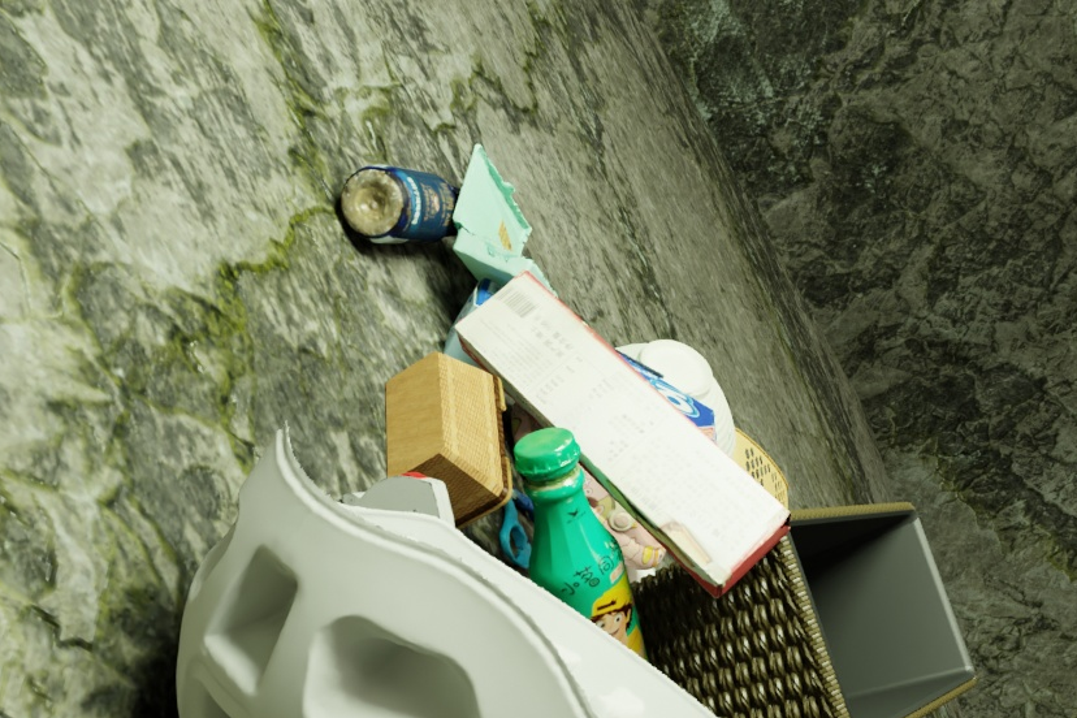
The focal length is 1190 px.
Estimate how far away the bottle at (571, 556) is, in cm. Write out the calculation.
Endpoints: (565, 429), (617, 639)
Actual size ≈ 15.3 cm
Size in the image = sqrt((617 - 565)^2 + (639 - 429)^2) = 216 px
Distance from the camera = focal length * actual size / size in the image = 1190 * 15.3 / 216 = 84.3 cm
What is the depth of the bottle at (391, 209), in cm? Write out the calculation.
Endpoints: (339, 204), (455, 204)
Actual size ≈ 9.0 cm
Size in the image = 455 - 339 = 116 px
Distance from the camera = focal length * actual size / size in the image = 1190 * 9.0 / 116 = 92.3 cm
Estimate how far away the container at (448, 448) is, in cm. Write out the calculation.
Endpoints: (457, 359), (457, 524)
Actual size ≈ 11.1 cm
Size in the image = 524 - 359 = 165 px
Distance from the camera = focal length * actual size / size in the image = 1190 * 11.1 / 165 = 80.1 cm
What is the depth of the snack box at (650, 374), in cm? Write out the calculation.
Endpoints: (462, 311), (714, 436)
Actual size ≈ 22.7 cm
Size in the image = sqrt((714 - 462)^2 + (436 - 311)^2) = 281 px
Distance from the camera = focal length * actual size / size in the image = 1190 * 22.7 / 281 = 96.1 cm
